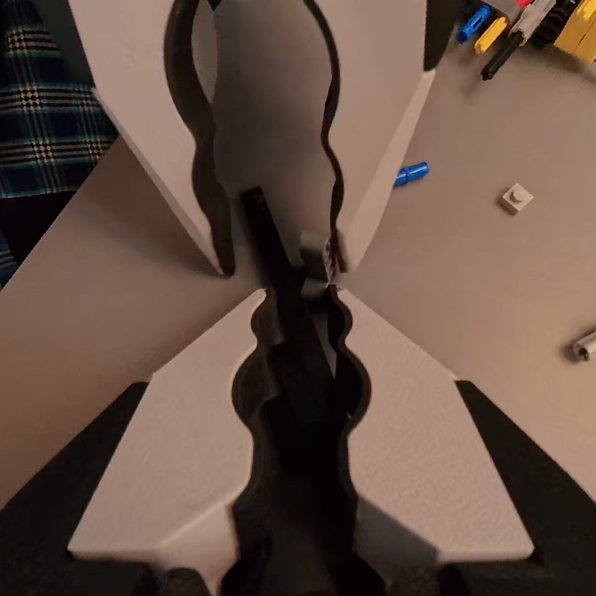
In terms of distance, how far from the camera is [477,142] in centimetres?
17.4

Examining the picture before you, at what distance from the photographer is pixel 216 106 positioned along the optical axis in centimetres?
18.1

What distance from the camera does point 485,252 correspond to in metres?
0.160

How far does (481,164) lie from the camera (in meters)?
0.171

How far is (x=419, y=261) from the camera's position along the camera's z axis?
0.159 metres

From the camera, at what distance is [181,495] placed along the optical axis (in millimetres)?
68

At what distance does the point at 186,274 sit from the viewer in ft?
0.521
